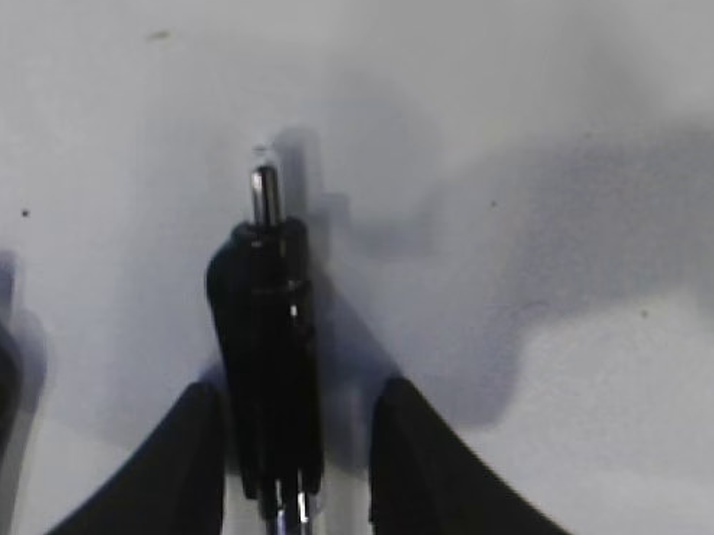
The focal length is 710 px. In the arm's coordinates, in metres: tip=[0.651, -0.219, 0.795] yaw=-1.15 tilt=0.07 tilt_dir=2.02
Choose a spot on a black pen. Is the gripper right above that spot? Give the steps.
Black pen: pixel (276, 412)
Where the gripper would land: (293, 402)
Offset right in the picture ≈ -0.002 m
Offset up in the picture ≈ 0.005 m
Picture right, in the arm's axes = (cos(yaw), sin(yaw)) = (cos(-1.15), sin(-1.15)) = (0.408, -0.913)
Picture up, in the arm's axes = (-sin(yaw), cos(yaw)) = (0.913, 0.408)
Move = offset right × picture right + offset up × picture up = -0.002 × (0.408, -0.913) + 0.005 × (0.913, 0.408) = (0.004, 0.004) m
New position = tip + move = (0.651, -0.219) + (0.004, 0.004) = (0.655, -0.215) m
Distance to move = √(0.004² + 0.004²) = 0.006 m
Lined up (within 0.02 m)? 0.006 < 0.02, so yes
